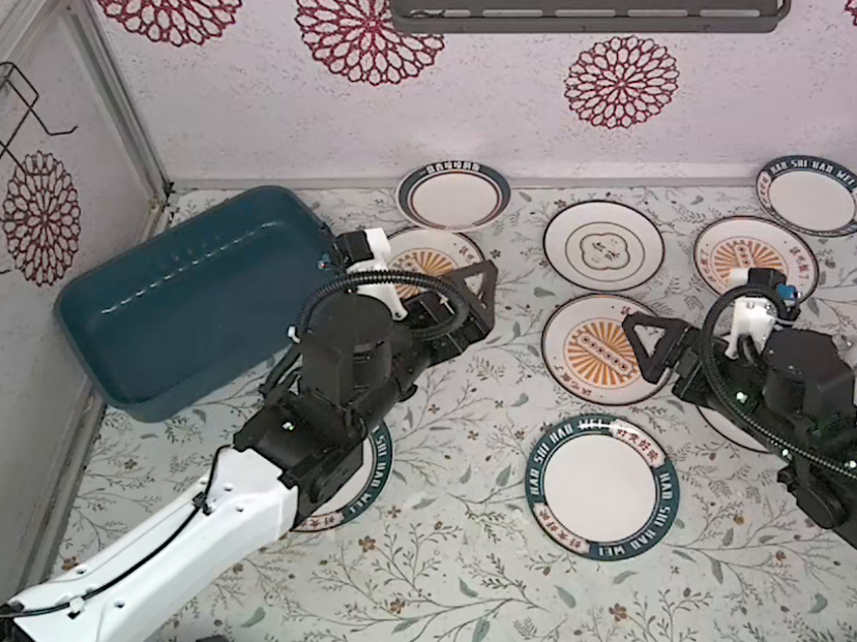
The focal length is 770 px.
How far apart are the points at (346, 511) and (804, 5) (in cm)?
89.2
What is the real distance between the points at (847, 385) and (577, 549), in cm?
38.5
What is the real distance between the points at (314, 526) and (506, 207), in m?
0.540
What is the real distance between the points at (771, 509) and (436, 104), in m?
0.724
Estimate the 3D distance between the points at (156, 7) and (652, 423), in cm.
85.9
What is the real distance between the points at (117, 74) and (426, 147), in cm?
46.4
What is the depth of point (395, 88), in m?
1.157
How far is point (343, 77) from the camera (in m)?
1.135
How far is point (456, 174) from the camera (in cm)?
126.1
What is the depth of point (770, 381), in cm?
63.4
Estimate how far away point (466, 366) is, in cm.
102.8
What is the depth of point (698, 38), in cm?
110.3
